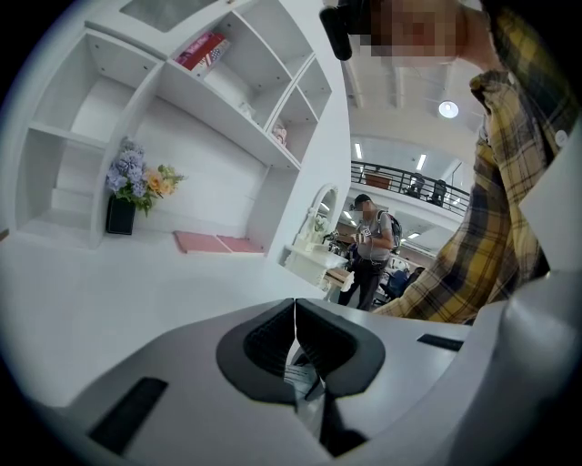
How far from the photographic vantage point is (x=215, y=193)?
613 mm

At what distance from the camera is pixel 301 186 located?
1.14 metres

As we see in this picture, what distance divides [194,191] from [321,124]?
78.0 cm

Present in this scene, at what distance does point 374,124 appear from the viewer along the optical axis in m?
3.59

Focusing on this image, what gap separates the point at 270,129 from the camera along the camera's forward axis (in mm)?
458

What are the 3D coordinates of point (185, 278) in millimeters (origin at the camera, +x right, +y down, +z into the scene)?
(-274, 119, 296)

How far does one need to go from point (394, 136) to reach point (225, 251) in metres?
5.63

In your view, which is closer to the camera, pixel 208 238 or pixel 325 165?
pixel 208 238

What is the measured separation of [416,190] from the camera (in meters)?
3.19

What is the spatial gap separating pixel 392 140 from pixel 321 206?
4433 mm

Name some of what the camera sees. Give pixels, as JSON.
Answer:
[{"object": "shelf flowers", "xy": [137, 176]}]

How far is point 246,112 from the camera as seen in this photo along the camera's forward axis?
1.288 feet

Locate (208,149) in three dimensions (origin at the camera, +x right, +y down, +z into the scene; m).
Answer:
(-0.370, -0.372, 0.506)

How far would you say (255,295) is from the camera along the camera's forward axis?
0.37 metres

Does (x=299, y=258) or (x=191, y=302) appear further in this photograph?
(x=299, y=258)

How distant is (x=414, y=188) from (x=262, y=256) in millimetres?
4803

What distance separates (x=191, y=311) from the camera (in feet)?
0.69

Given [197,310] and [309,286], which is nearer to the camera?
[197,310]
